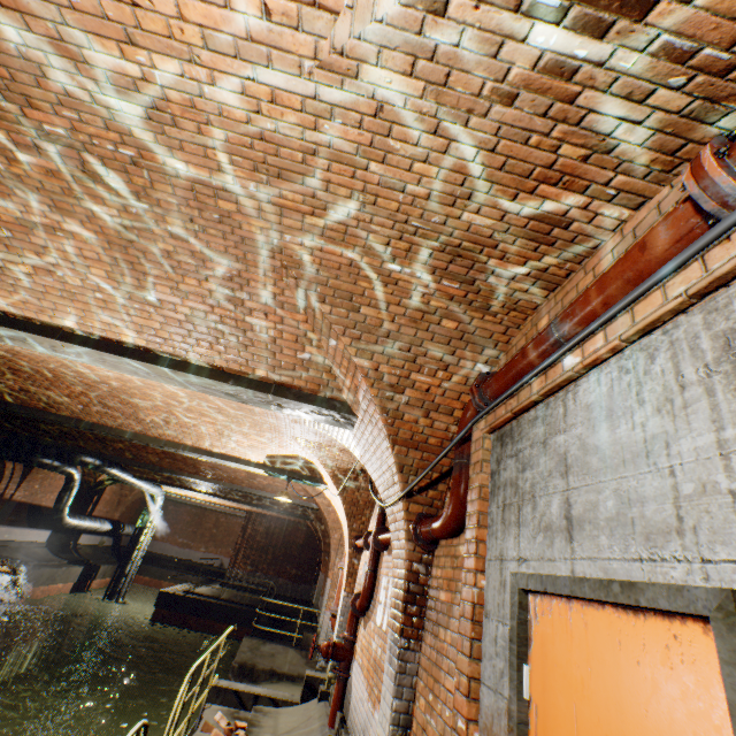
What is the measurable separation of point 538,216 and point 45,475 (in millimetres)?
22857

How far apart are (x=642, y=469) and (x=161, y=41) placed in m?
2.88

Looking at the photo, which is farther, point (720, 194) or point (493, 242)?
point (493, 242)

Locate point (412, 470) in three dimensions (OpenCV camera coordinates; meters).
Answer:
(0.47, 1.08, 3.88)

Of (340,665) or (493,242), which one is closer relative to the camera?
(493,242)

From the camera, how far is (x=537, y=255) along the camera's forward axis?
96.7 inches

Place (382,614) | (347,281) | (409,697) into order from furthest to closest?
(382,614) > (409,697) > (347,281)

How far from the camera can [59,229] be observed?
317 centimetres

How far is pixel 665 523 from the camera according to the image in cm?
132

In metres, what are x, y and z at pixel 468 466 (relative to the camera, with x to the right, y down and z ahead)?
(0.87, 0.85, 3.20)

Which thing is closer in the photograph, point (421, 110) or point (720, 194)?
point (720, 194)

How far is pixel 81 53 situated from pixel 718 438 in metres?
3.30

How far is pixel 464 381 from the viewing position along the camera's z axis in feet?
11.7

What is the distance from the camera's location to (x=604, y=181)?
191 cm

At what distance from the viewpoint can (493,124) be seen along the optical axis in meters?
1.77

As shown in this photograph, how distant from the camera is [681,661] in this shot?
1.17 m

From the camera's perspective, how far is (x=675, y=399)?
1.41m

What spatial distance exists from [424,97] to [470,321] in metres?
1.76

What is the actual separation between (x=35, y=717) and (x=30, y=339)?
20.3m

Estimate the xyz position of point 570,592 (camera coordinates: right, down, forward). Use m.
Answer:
(0.90, 1.00, 1.64)

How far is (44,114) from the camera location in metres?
2.28

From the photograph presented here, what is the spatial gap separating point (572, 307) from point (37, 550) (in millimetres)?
25467

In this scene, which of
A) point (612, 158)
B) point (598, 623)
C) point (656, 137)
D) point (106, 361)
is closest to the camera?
point (598, 623)
